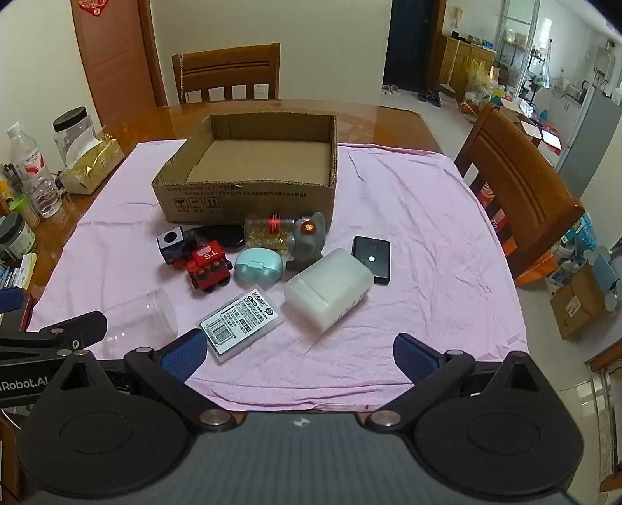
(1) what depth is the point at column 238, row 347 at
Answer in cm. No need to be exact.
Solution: The point at column 238, row 347 sits about 29 centimetres away.
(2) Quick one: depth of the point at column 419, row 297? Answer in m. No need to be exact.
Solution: Approximately 0.34 metres.
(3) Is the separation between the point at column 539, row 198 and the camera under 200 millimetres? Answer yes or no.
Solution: no
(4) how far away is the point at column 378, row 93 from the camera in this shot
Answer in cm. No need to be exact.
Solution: Somewhere near 192 centimetres.
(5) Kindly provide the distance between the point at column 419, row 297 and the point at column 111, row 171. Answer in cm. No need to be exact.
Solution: They're about 64 centimetres apart.
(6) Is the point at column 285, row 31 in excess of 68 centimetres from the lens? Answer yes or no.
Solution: yes
